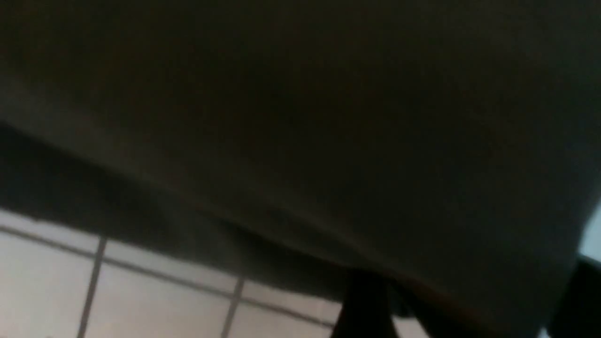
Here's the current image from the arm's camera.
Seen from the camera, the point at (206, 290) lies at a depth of 14.0 cm.
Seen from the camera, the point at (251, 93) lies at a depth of 12.7 cm.
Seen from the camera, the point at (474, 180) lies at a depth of 12.8 cm.
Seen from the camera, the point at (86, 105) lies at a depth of 12.7 cm.
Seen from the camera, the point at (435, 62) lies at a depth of 12.6 cm.
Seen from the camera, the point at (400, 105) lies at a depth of 12.8 cm.
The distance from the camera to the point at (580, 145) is 12.8 cm.
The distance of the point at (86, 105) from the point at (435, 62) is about 10.4 cm.
